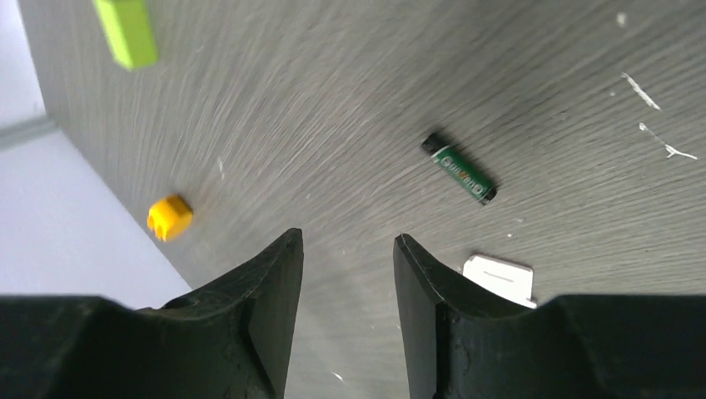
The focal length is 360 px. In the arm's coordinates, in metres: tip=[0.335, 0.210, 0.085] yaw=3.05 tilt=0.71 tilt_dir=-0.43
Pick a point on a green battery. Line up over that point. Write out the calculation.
Green battery: pixel (447, 158)
Spot straight below the gripper: (431, 170)
Gap right in the picture ≈ 0.011 m
Gap up in the picture ≈ 0.015 m
Picture right, in the arm's axes = (cos(yaw), sin(yaw)) = (cos(3.05), sin(3.05)) = (-0.996, 0.091)
Picture up, in the arm's axes = (-sin(yaw), cos(yaw)) = (-0.091, -0.996)
Move = gap right × picture right + gap up × picture up = 0.011 × (-0.996, 0.091) + 0.015 × (-0.091, -0.996) = (-0.012, -0.014) m
Target = tip + move = (0.335, 0.210) + (-0.012, -0.014) = (0.323, 0.196) m
Length of the move = √((-0.012)² + (-0.014)²) = 0.018 m
Already lined up (within 0.02 m)? 0.018 < 0.02, so yes
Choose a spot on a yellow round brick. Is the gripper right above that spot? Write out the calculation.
Yellow round brick: pixel (170, 215)
Spot straight below the gripper: (431, 170)
Gap right in the picture ≈ -0.307 m
Gap up in the picture ≈ -0.172 m
Picture right, in the arm's axes = (cos(yaw), sin(yaw)) = (cos(3.05), sin(3.05)) = (-0.996, 0.091)
Picture up, in the arm's axes = (-sin(yaw), cos(yaw)) = (-0.091, -0.996)
Move = gap right × picture right + gap up × picture up = -0.307 × (-0.996, 0.091) + (-0.172) × (-0.091, -0.996) = (0.321, 0.143) m
Target = tip + move = (0.335, 0.210) + (0.321, 0.143) = (0.656, 0.353) m
Length of the move = √(0.321² + 0.143²) = 0.351 m
Lined up (within 0.02 m)? 0.351 ≥ 0.02, so no
